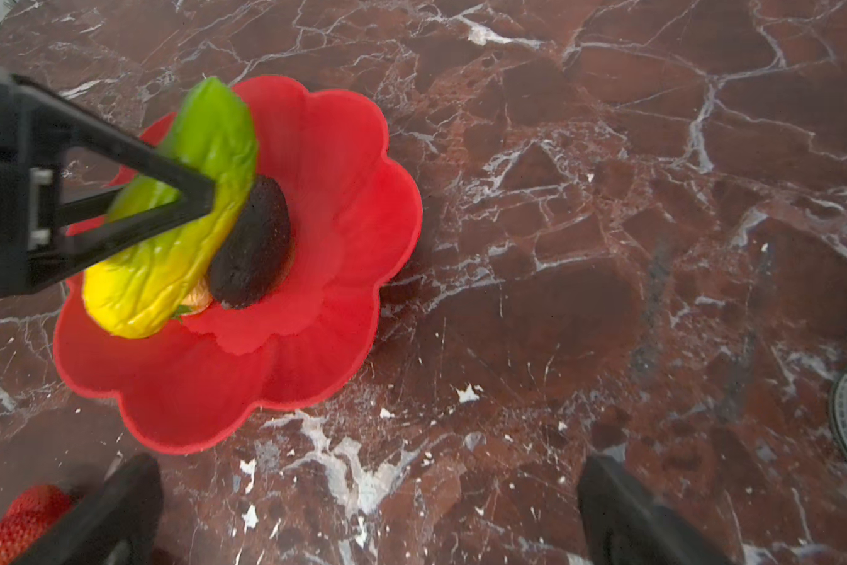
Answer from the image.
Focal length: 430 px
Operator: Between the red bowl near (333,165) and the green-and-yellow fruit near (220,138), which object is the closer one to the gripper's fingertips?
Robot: The green-and-yellow fruit.
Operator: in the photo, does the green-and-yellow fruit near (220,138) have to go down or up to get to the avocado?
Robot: Down.
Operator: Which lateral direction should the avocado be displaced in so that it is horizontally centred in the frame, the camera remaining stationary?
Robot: Right.
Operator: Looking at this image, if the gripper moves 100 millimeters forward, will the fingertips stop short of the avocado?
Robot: Yep.
